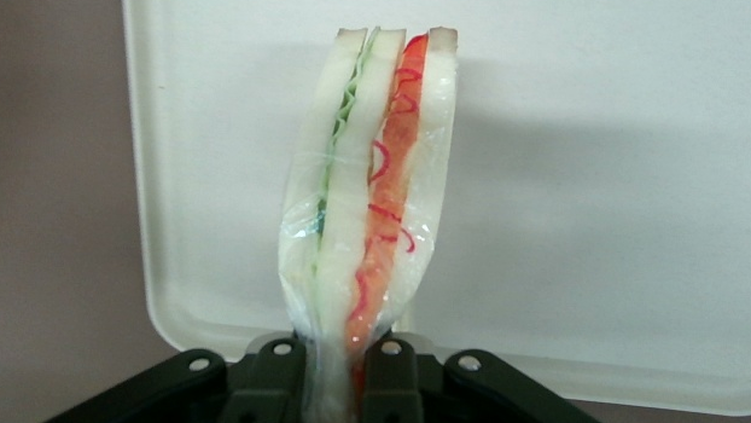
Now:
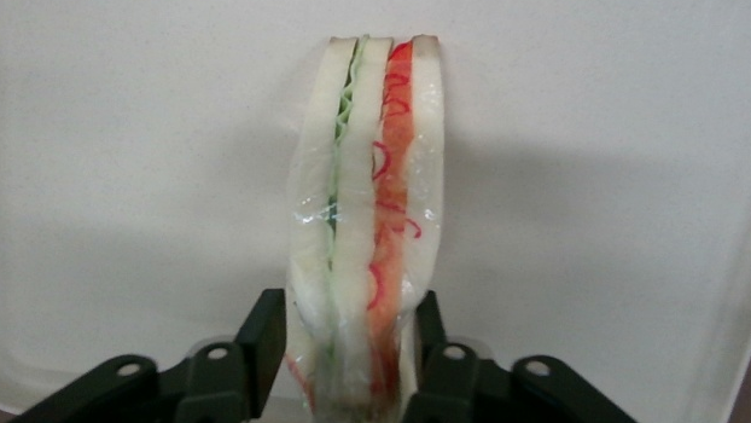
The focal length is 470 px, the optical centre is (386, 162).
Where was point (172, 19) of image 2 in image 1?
[315, 30]
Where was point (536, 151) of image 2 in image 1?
[631, 124]
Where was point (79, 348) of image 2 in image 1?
[242, 306]
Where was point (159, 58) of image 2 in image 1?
[305, 63]
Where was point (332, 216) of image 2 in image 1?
moved
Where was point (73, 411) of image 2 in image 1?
on the gripper
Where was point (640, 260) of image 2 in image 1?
[729, 216]
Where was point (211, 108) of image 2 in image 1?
hidden
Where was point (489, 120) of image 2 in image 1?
[589, 99]
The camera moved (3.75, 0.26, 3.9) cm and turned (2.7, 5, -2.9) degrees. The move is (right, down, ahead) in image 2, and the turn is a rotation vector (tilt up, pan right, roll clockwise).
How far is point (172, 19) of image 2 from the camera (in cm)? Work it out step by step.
In image 1: (315, 30)
Lens distortion: small
Corrected for the turn = (315, 30) rotated by (-2.7, -5, 2.9) degrees = (280, 47)
Parallax in x = 280 − 172 = 108 px
Pixels from centre = 280 − 386 = -106 px
Depth = (focal length × move right − pixels from centre × move ahead) / parallax = (470 × 3.75 − (-106) × 3.9) / 108 = (1762.5 − (-413.4)) / 108 = 2175.9 / 108 = 20.1 cm
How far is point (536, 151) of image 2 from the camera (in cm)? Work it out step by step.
In image 1: (631, 124)
Lens distortion: small
Corrected for the turn = (631, 124) rotated by (-2.7, -5, 2.9) degrees = (582, 158)
Parallax in x = 582 − 536 = 46 px
Pixels from centre = 582 − 386 = 196 px
Depth = (focal length × move right − pixels from centre × move ahead) / parallax = (470 × 3.75 − 196 × 3.9) / 46 = (1762.5 − 764.4) / 46 = 998.1 / 46 = 21.7 cm
